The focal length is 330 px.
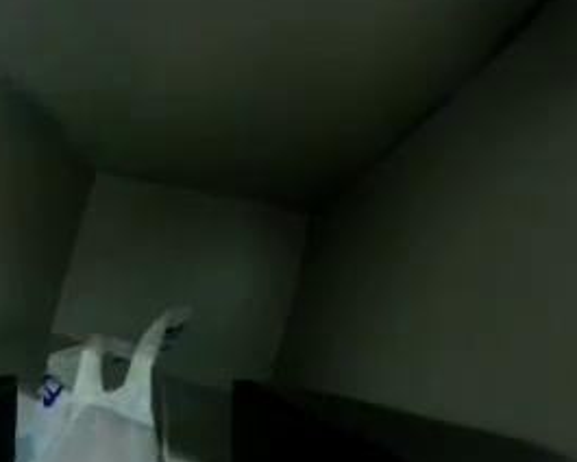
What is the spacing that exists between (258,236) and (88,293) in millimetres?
220

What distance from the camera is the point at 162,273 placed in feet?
1.197

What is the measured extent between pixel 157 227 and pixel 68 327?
0.574ft

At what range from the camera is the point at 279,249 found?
0.391 meters

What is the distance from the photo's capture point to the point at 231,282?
378 millimetres

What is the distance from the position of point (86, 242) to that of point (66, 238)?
0.026m

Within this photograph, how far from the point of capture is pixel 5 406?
56 millimetres

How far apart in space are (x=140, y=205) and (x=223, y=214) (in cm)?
10.2

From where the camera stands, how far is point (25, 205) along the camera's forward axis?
9.38 inches

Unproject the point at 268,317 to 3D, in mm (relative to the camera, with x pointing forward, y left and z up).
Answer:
(381, 19, -97)

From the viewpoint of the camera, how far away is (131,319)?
35.1 centimetres

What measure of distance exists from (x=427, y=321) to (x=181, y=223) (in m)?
0.290

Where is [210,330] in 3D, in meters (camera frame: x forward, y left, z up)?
(0.366, 0.083, -0.114)

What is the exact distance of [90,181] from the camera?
36.5 centimetres

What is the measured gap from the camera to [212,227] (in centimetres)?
38.0

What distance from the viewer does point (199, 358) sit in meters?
0.360

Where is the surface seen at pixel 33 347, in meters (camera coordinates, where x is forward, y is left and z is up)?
(0.279, 0.269, -0.140)
